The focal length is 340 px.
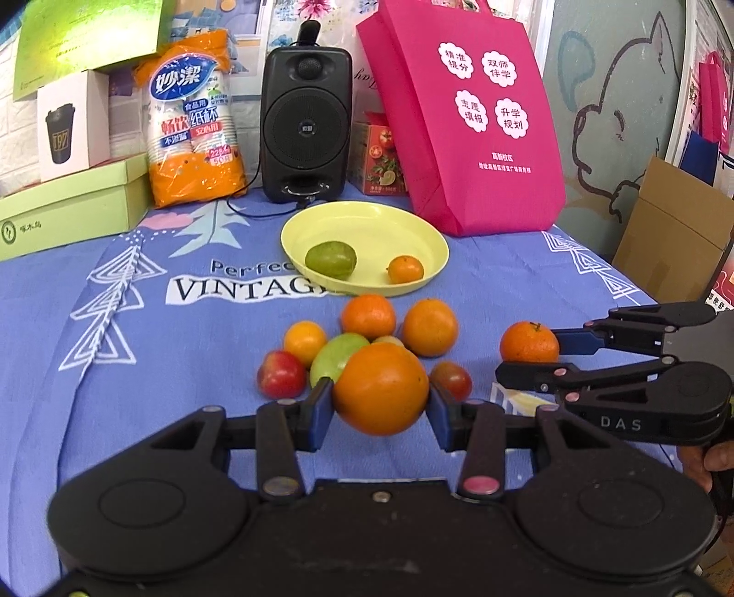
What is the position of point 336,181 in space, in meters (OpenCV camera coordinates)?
(-0.062, -0.177, 0.475)

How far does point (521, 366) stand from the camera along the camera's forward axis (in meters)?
0.19

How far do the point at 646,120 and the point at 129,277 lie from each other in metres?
1.41

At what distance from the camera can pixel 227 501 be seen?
52mm

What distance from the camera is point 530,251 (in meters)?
0.45

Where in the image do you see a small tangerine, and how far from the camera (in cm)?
(405, 270), 31.7 cm

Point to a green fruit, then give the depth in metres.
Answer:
[330,260], 0.307 metres

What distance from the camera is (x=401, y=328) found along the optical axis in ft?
0.93

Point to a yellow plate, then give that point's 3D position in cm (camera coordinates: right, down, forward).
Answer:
[413,230], at (4.3, -9.1, 42.3)

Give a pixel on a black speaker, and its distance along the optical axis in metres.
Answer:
[305,122], 0.407 metres

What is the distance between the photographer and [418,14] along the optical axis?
393mm

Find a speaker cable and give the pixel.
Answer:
[261, 216]

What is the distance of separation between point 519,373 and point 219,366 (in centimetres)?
19.8

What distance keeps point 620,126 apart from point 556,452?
114.8 cm

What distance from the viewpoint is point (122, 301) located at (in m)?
0.25

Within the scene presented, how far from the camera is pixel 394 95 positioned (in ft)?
1.39

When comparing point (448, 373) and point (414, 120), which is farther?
point (414, 120)

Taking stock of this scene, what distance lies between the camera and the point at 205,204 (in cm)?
43.9

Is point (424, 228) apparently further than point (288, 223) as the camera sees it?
Yes

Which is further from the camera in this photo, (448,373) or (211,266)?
(211,266)

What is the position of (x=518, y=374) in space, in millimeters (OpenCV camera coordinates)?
(84, 43, 192)

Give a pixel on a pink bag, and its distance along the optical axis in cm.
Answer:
(464,115), 43.0 cm

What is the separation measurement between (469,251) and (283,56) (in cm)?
35.9
